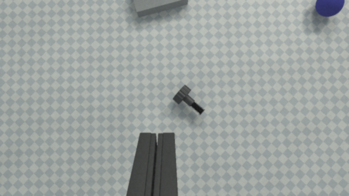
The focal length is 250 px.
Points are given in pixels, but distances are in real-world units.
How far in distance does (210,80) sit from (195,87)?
2.2 cm

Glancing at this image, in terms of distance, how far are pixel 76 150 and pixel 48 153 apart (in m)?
0.035

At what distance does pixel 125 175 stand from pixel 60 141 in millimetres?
92

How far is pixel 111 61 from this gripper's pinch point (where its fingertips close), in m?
0.224

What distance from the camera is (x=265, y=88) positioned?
32.0cm

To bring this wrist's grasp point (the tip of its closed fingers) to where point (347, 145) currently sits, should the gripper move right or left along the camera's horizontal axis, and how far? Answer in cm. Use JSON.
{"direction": "right", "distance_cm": 22.5}

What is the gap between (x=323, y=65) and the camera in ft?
1.060

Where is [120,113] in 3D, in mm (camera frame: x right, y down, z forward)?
(-69, 19, 319)

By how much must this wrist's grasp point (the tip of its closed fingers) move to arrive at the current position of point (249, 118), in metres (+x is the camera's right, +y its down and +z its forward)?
(0.103, 0.000, 0.190)

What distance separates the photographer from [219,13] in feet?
1.087

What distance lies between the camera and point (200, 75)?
0.323 meters

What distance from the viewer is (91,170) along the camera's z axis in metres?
0.312

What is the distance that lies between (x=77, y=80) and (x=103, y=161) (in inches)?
4.26

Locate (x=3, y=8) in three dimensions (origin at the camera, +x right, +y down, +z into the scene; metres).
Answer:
(-0.229, -0.120, 0.334)

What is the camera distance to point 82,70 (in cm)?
32.5

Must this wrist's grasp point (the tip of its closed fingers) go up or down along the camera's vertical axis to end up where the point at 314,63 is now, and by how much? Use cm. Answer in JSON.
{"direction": "up", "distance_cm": 7.0}

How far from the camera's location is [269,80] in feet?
1.055

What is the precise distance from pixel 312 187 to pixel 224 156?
113mm

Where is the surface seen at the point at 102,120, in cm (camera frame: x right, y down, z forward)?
(-9.2, 2.9, 31.8)

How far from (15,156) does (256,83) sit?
1.049 feet

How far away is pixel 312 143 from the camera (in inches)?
12.32

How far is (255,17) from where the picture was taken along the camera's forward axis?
33.0 centimetres
